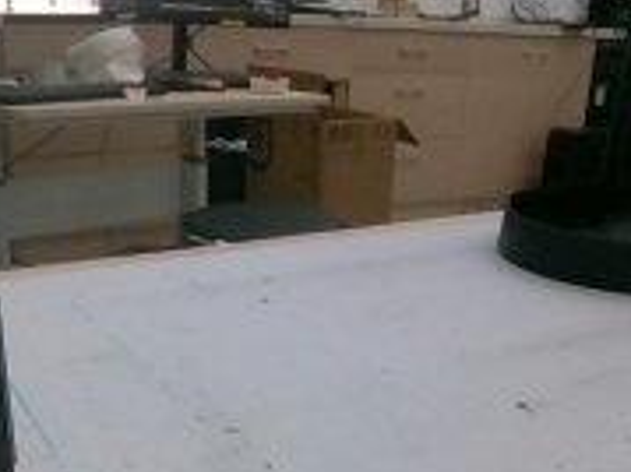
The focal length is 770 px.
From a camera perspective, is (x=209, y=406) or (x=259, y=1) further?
(x=259, y=1)

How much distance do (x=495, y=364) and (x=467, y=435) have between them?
0.084 metres

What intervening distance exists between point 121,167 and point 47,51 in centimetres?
34.0

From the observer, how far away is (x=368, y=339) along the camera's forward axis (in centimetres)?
40.4

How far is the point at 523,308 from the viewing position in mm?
469

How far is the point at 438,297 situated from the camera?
1.578 feet

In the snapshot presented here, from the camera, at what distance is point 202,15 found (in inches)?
74.63

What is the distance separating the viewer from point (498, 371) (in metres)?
0.370

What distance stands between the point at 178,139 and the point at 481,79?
1318 millimetres

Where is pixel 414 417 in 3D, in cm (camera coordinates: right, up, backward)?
(4.0, -7.4, -31.2)

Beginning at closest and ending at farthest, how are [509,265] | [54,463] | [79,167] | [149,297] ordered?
1. [54,463]
2. [149,297]
3. [509,265]
4. [79,167]

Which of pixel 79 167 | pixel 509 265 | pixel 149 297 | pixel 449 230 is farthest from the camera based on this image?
pixel 79 167

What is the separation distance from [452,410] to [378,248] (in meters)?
0.282

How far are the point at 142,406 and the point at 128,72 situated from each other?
1647 mm

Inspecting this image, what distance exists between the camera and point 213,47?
2351 mm

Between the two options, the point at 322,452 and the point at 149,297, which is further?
the point at 149,297

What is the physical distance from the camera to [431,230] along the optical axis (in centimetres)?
64.3

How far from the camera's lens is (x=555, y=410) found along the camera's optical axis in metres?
0.328

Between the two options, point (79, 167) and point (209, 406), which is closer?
point (209, 406)

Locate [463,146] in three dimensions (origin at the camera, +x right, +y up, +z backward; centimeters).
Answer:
(54.3, 32.9, -293.9)

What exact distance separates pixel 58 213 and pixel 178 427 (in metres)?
1.794

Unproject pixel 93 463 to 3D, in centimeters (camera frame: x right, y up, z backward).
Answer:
(-7.8, -7.9, -25.7)

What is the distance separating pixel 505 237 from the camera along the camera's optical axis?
0.534m
